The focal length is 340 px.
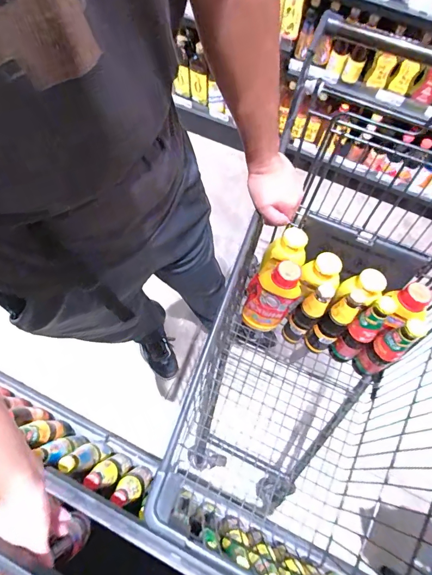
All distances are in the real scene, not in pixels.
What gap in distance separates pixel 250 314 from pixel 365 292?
0.268 meters

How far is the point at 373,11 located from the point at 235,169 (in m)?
0.699

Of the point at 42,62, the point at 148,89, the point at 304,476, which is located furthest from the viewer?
the point at 304,476

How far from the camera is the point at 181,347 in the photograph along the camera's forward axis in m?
1.241

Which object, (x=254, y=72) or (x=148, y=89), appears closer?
(x=148, y=89)

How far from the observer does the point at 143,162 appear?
35.7cm

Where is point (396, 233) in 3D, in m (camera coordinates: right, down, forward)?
(0.357, -0.107, 0.665)

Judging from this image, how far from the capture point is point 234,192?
1.469 metres

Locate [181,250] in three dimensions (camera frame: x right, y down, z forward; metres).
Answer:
(-0.068, -0.074, 0.676)

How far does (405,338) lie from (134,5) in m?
0.656

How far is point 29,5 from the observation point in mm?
184

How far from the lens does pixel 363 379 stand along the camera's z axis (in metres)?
0.815

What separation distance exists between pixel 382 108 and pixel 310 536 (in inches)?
51.53

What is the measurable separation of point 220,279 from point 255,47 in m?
0.600

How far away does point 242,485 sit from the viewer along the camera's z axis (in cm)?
69.7

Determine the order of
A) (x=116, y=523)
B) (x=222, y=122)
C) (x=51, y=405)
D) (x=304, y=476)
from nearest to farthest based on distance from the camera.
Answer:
(x=116, y=523), (x=304, y=476), (x=51, y=405), (x=222, y=122)

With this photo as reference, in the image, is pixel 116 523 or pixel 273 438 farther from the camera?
pixel 273 438

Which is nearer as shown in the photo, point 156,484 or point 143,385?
point 156,484

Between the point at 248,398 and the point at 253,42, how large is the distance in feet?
2.198

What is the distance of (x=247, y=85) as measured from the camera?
1.248 feet

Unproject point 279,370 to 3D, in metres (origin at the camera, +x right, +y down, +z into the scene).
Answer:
(0.155, 0.202, 0.819)

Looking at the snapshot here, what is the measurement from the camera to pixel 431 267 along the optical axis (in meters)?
0.687

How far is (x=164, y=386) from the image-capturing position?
1.210 m
